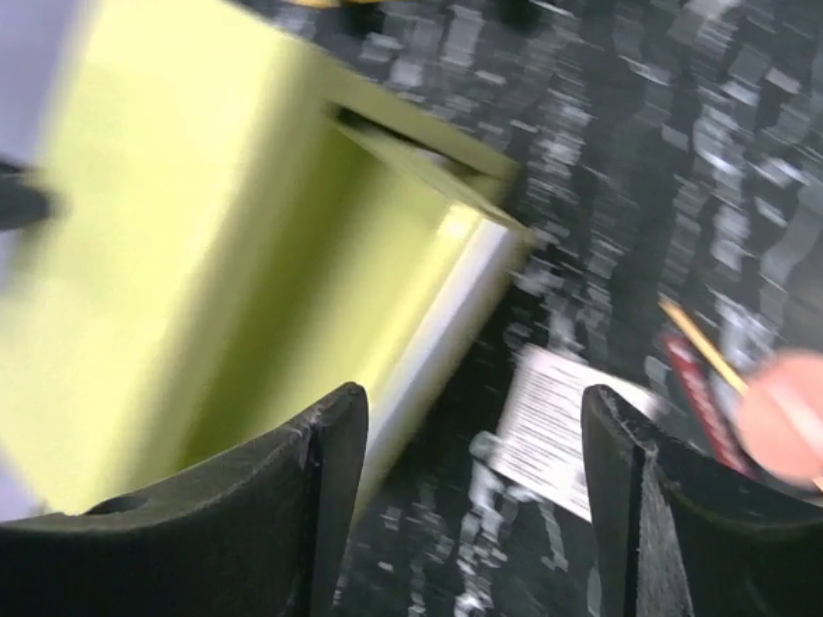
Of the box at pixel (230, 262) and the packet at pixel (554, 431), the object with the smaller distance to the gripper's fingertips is the box.
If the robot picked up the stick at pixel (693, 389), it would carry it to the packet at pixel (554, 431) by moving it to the left in the frame.
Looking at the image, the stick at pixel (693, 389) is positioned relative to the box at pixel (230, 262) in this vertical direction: down.
